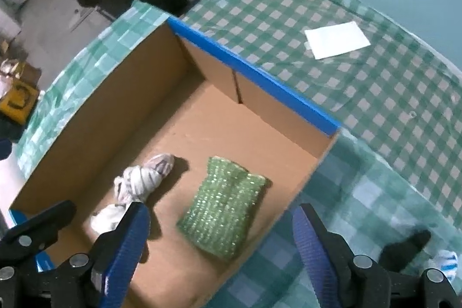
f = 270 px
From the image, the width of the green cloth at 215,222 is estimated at 70 mm.
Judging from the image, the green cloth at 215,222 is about 105 mm long.
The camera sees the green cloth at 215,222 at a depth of 293 mm.
